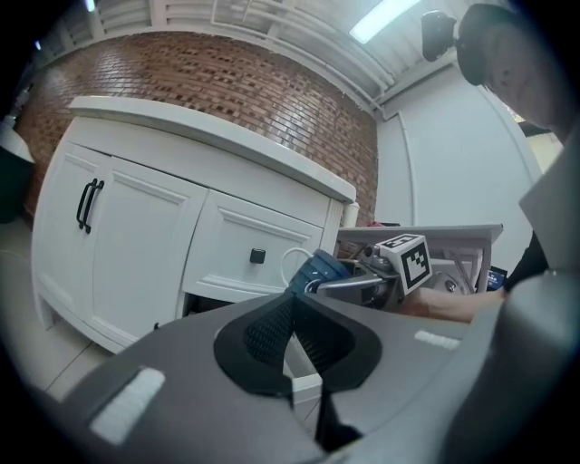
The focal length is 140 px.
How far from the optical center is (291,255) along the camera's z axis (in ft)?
1.024

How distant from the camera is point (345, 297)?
13.2 cm

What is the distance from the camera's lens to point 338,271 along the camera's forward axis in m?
0.159
